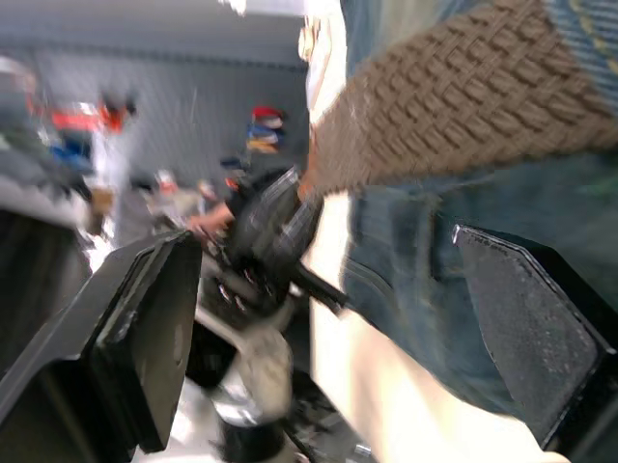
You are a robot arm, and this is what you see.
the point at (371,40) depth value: 367 mm
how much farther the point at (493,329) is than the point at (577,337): 30 mm
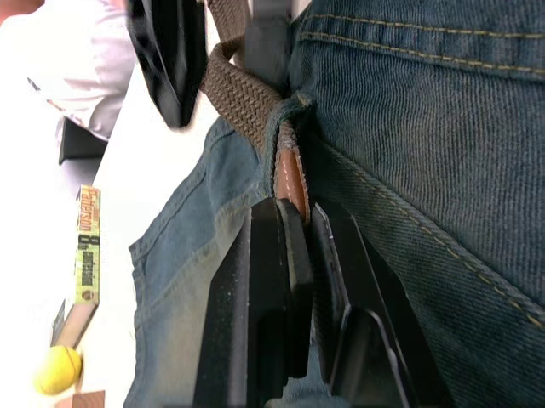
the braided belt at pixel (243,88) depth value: 155 mm
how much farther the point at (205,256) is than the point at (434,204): 134 mm
